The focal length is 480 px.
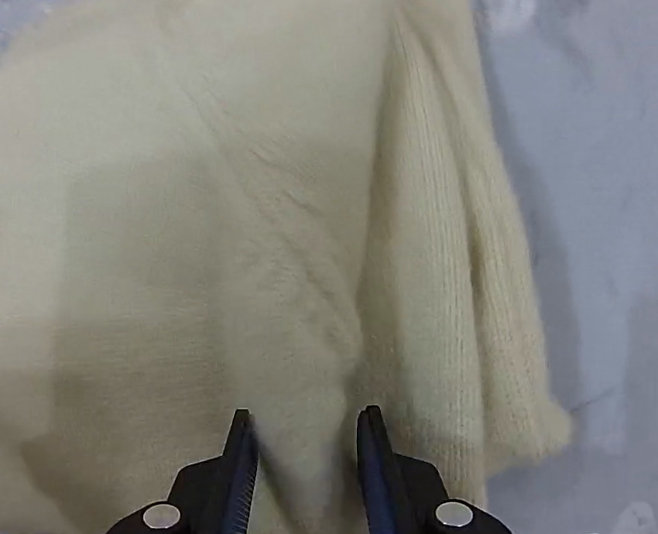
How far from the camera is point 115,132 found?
5.66 inches

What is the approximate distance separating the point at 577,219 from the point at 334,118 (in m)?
0.100

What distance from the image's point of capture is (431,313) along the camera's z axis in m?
0.121

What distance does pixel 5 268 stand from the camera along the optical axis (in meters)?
0.136

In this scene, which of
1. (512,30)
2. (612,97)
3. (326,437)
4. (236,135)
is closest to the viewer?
(326,437)

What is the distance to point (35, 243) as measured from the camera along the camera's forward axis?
13.7 cm

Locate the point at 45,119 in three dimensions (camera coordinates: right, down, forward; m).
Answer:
(-0.108, -0.060, 0.156)

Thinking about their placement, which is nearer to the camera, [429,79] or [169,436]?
[169,436]

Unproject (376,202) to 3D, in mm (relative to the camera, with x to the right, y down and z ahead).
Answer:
(13, -17, 128)

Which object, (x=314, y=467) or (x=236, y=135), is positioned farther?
(x=236, y=135)

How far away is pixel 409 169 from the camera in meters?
0.131

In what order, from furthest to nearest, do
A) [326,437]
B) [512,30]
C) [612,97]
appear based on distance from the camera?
[512,30], [612,97], [326,437]

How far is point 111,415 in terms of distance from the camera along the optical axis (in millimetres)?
119

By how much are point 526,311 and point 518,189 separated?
64 mm

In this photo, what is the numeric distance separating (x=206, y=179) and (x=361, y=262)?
0.048 meters

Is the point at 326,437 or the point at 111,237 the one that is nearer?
the point at 326,437

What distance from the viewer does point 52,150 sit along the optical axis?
0.489 ft

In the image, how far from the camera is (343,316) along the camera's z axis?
0.371 ft

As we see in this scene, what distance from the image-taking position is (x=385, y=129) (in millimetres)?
135

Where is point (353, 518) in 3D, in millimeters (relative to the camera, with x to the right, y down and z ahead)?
(7, 63, 109)

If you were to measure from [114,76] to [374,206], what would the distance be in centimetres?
11.0

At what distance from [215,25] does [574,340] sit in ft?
0.546

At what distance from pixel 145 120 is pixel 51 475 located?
11.5cm
